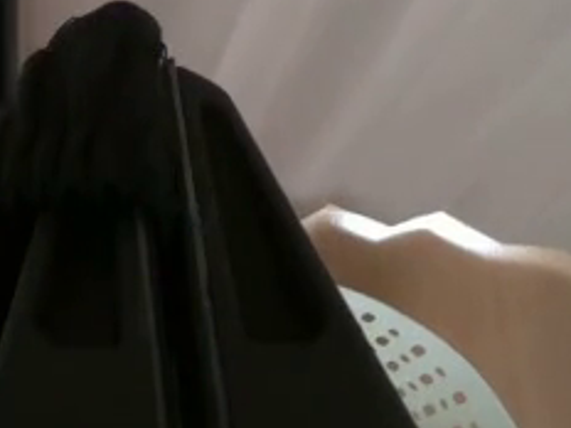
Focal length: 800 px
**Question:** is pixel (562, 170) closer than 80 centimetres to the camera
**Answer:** nope

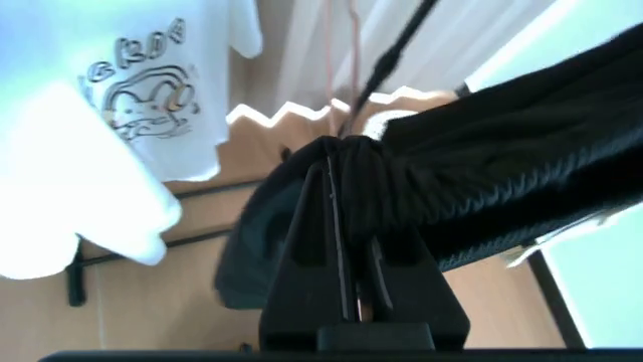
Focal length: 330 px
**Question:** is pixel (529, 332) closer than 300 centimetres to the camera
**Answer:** yep

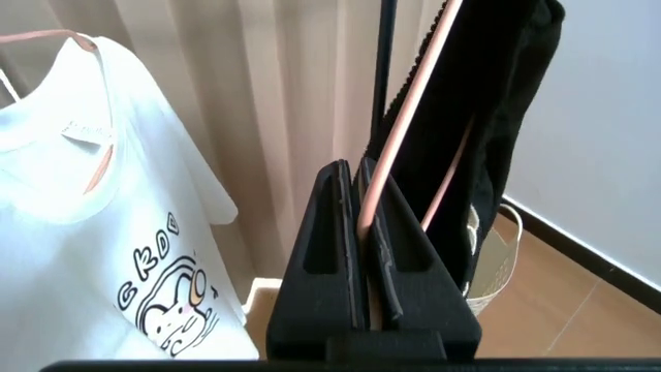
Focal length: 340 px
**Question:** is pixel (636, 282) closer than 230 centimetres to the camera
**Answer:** yep

